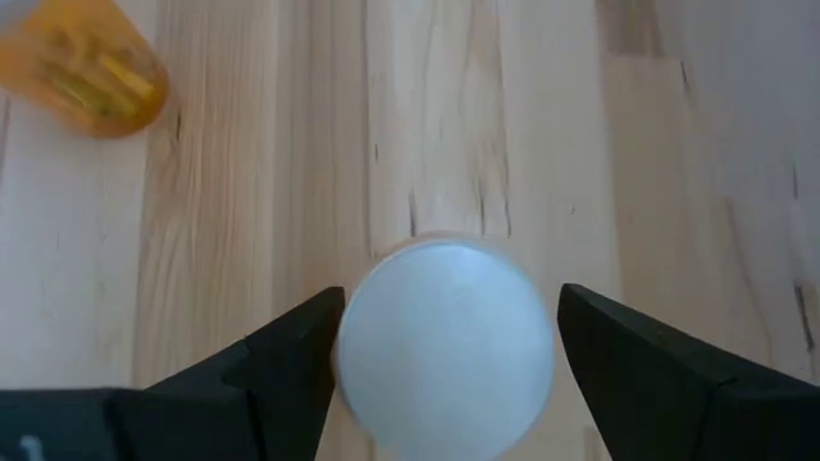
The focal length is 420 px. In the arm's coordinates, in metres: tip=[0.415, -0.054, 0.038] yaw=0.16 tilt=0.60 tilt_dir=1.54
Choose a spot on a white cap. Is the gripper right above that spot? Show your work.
White cap: pixel (447, 327)
Spot straight below the gripper: (457, 305)
Error right in the image ~ -0.008 m
Error up in the image ~ -0.006 m
Image right, in the arm's axes = (cos(yaw), sin(yaw)) = (cos(0.16), sin(0.16)) = (0.987, 0.159)
Image up, in the arm's axes = (-sin(yaw), cos(yaw)) = (-0.159, 0.987)
Move = error right * image right + error up * image up = -0.008 * (0.987, 0.159) + (-0.006) * (-0.159, 0.987) = (-0.007, -0.007) m
Goal = tip + move = (0.415, -0.054) + (-0.007, -0.007) = (0.408, -0.061) m
Distance to move = sqrt((-0.007)**2 + (-0.007)**2) = 0.010 m
Lined up (within 0.02 m)? 0.010 < 0.02, so yes
